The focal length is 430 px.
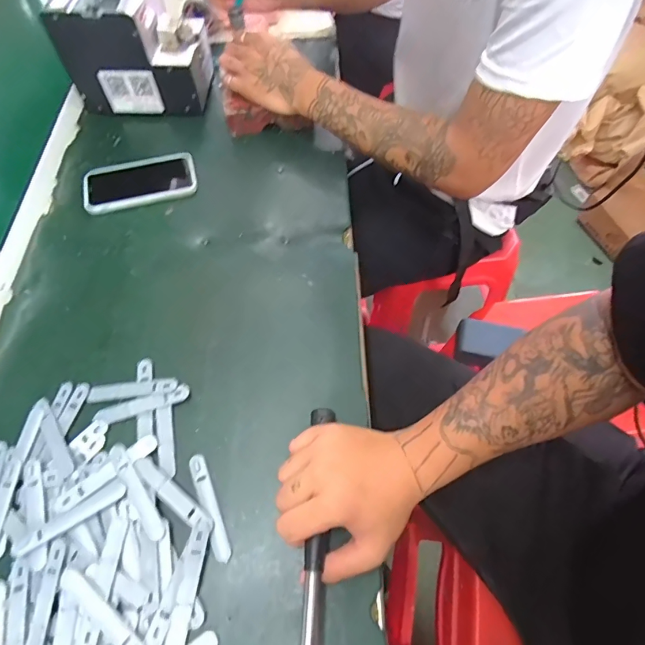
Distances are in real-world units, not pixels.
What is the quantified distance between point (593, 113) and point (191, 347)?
1591 millimetres

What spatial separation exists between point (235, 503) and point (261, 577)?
0.064m

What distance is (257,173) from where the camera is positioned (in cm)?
61.4

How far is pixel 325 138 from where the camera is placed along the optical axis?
2.065 ft

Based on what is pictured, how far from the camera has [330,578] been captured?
0.353 metres

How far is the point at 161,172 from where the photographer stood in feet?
1.952

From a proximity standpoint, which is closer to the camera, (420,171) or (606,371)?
(606,371)

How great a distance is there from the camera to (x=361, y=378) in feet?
1.469

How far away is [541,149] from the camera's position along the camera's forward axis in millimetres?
619

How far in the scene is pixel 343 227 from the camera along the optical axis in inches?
21.48

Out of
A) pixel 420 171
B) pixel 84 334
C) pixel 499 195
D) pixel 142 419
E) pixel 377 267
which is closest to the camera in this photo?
pixel 142 419

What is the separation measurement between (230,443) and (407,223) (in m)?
0.513

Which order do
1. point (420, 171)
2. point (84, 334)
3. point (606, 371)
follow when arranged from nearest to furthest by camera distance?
point (606, 371) → point (84, 334) → point (420, 171)

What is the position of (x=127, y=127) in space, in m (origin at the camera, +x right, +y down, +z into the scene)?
(-0.299, -0.298, 0.658)

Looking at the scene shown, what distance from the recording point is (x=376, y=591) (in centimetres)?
35.7

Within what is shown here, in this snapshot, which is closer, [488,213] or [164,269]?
[164,269]

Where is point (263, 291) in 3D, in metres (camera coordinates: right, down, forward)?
(-0.070, -0.037, 0.513)

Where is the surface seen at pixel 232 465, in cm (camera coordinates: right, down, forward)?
(-8.6, 13.6, 40.8)

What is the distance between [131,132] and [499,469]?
686 millimetres

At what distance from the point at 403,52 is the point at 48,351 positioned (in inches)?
25.98

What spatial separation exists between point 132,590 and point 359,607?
0.186 metres

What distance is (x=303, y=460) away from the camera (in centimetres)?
36.5
